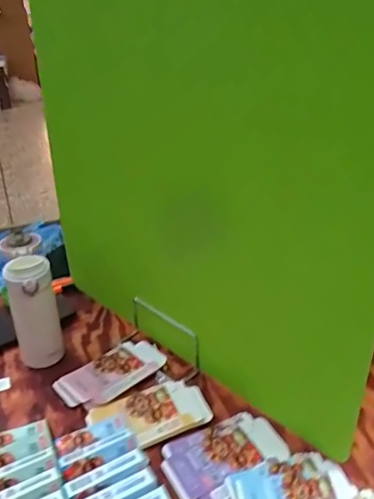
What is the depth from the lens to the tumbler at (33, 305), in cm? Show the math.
Edges: (23, 255), (44, 368)
True size across the line of sight ≈ 17.8 cm
Size in the image = sqrt((44 - 23)^2 + (368 - 255)^2) = 115 px
Focal length ≈ 490 px
Depth = focal length * true size / size in the image = 490 * 17.8 / 115 = 75.8 cm
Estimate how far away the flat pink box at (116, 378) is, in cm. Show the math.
Edges: (63, 402), (158, 349)
True size across the line of sight ≈ 17.4 cm
Size in the image = sqrt((158 - 63)^2 + (402 - 349)^2) = 109 px
Depth = focal length * true size / size in the image = 490 * 17.4 / 109 = 78.2 cm
